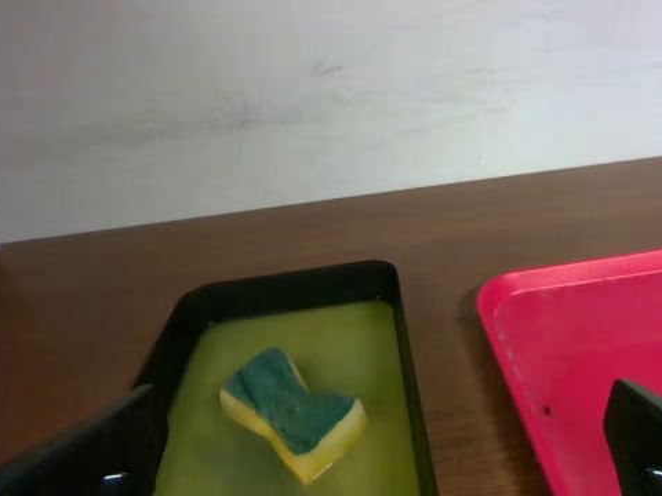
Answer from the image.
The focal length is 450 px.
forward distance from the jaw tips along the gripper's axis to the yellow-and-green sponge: 12cm.
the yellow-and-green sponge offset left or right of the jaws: 5cm to the left.
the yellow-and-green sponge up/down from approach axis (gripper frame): 14cm down.
